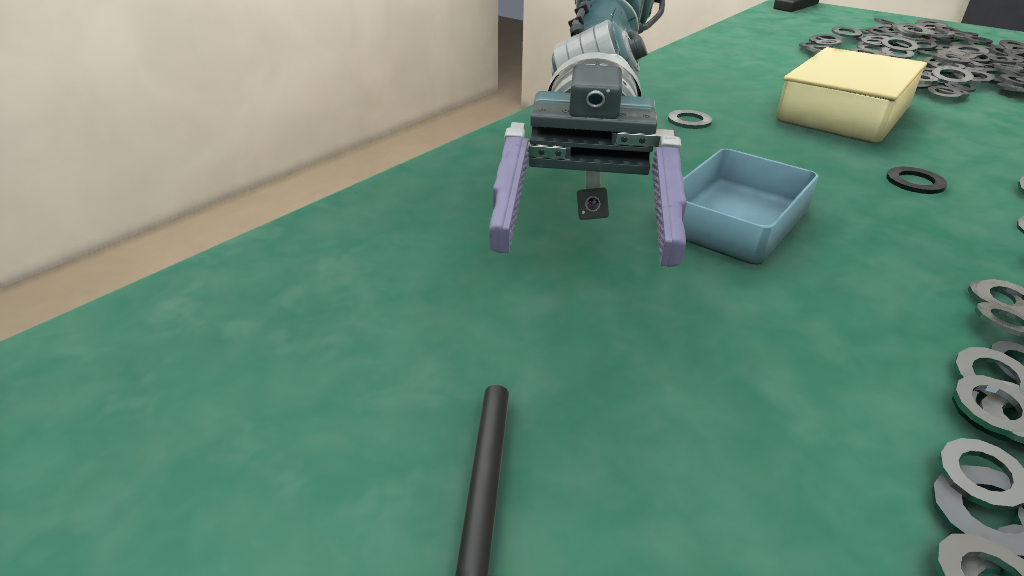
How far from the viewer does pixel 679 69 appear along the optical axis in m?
1.03

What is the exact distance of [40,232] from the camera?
1801 millimetres

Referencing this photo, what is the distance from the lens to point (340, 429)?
1.313 feet

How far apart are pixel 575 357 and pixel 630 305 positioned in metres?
0.08

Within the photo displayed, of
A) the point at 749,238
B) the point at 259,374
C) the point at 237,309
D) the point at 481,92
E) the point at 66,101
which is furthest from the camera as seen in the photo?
the point at 481,92

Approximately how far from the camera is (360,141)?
2.61 m

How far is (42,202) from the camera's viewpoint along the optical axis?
5.831 ft

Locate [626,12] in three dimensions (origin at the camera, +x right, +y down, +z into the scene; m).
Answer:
(0.109, -0.263, 0.617)

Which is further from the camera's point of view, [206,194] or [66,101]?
[206,194]

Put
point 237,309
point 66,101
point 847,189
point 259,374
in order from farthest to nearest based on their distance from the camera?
point 66,101 > point 847,189 > point 237,309 > point 259,374

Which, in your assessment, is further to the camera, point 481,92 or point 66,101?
point 481,92

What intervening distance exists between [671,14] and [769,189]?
78.31 inches

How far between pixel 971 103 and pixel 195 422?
3.451ft

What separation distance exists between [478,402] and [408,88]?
98.39 inches

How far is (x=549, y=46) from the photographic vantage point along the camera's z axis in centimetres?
278.2

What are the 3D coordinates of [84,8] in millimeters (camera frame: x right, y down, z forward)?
(-1117, -730, 1690)

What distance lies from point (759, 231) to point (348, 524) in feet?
1.29

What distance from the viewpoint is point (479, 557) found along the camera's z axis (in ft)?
1.03

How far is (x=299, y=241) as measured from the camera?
0.58 m

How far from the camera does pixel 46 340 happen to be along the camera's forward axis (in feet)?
1.52

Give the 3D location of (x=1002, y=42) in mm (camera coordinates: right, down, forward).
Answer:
(866, -433, 1141)

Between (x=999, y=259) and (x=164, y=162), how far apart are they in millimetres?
2112

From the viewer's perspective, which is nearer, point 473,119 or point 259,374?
point 259,374
